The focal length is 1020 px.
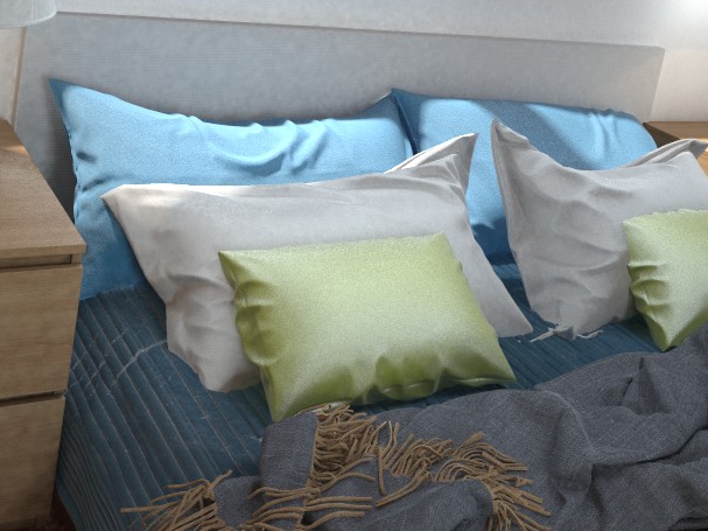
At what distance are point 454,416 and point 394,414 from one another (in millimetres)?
90

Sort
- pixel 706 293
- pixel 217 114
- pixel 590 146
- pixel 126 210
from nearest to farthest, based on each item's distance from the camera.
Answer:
pixel 126 210 → pixel 706 293 → pixel 217 114 → pixel 590 146

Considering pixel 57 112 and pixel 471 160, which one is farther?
pixel 471 160

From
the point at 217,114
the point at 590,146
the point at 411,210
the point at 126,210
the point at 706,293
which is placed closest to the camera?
the point at 126,210

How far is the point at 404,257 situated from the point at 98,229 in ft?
1.89

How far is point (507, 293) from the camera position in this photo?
6.98ft

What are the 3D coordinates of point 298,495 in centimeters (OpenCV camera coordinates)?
(-7, 29, 147)

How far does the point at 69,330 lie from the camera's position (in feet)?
5.59

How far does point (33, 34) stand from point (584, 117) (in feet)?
4.81

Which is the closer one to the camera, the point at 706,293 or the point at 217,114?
the point at 706,293

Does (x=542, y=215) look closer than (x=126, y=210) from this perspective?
No

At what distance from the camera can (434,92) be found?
8.59ft

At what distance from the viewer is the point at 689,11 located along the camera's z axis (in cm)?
302

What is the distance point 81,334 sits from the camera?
6.34 feet

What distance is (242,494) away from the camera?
4.95 feet

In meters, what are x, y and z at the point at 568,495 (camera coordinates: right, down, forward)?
(0.29, 0.30, 1.50)

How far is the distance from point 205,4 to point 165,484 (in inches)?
42.8

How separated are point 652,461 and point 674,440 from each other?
6 cm

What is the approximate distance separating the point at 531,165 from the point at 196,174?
2.45 ft

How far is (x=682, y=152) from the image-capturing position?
266cm

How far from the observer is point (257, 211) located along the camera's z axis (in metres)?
1.91

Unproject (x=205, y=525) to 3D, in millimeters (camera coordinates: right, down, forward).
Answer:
(-196, 333, 1476)

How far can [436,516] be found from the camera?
140 cm
